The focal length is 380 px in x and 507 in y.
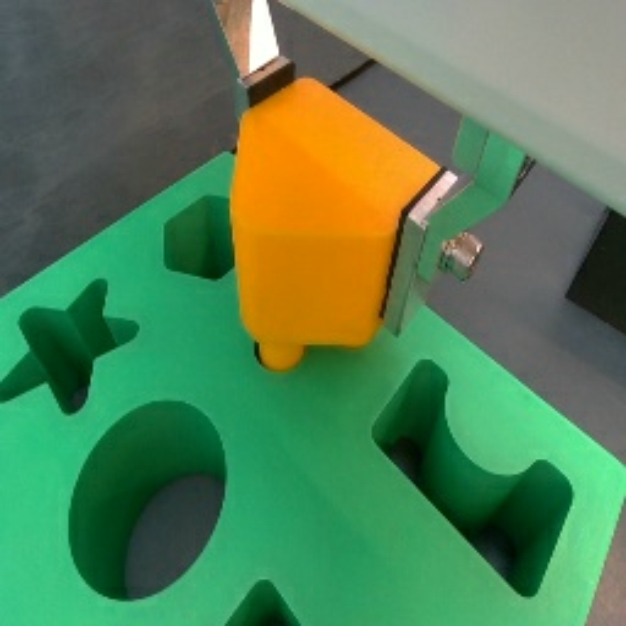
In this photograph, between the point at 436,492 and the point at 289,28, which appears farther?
the point at 289,28

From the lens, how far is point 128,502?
0.552 feet

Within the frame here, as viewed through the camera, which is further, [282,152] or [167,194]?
[167,194]

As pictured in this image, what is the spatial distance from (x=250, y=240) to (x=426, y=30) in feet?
0.20

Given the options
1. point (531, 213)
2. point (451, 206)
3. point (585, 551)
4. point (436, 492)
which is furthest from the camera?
point (531, 213)

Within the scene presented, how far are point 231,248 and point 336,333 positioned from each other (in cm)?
12.9

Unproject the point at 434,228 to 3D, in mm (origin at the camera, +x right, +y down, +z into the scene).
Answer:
(36, -18, 107)

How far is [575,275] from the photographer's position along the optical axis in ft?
0.78

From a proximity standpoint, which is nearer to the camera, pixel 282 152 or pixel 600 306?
pixel 282 152

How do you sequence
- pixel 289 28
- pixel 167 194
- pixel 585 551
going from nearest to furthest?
pixel 585 551, pixel 167 194, pixel 289 28

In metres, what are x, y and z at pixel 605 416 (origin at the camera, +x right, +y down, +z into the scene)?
(0.160, 0.041, 0.203)

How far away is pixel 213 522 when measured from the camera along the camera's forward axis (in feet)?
0.58

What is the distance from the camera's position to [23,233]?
0.24 m

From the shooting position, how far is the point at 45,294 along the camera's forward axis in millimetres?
186

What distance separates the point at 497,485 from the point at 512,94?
113 mm

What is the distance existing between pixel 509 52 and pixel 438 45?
1.2 centimetres

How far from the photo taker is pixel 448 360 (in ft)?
0.53

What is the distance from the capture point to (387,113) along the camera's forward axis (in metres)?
0.37

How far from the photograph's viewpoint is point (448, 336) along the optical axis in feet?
0.55

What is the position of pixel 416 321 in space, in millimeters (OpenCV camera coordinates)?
(50, 2, 171)

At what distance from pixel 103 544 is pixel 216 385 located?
6.6cm

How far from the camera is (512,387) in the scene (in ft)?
0.51

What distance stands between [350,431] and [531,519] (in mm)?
78
